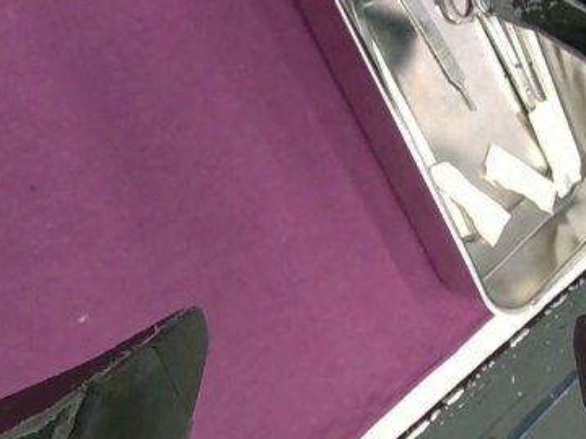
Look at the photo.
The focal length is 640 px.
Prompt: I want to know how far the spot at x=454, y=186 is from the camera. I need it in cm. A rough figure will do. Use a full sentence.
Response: The z-distance from the camera to the spot at x=454, y=186 is 37 cm.

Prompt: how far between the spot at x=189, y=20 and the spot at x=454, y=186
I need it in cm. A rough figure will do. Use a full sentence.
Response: In the real scene, the spot at x=189, y=20 and the spot at x=454, y=186 are separated by 17 cm, point to point.

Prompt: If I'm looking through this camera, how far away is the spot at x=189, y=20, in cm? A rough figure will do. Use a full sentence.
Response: From the viewpoint of this photo, the spot at x=189, y=20 is 30 cm away.

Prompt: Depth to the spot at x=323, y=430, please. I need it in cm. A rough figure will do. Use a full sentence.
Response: Measured from the camera, the spot at x=323, y=430 is 35 cm away.

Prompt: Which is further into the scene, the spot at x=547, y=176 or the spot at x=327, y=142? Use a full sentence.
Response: Of the two, the spot at x=547, y=176 and the spot at x=327, y=142, the farther is the spot at x=547, y=176.

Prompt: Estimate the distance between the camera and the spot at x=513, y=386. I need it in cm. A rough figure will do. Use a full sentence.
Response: Seen from the camera, the spot at x=513, y=386 lies at a depth of 41 cm.

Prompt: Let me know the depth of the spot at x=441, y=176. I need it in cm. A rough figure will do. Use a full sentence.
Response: Seen from the camera, the spot at x=441, y=176 lies at a depth of 36 cm.

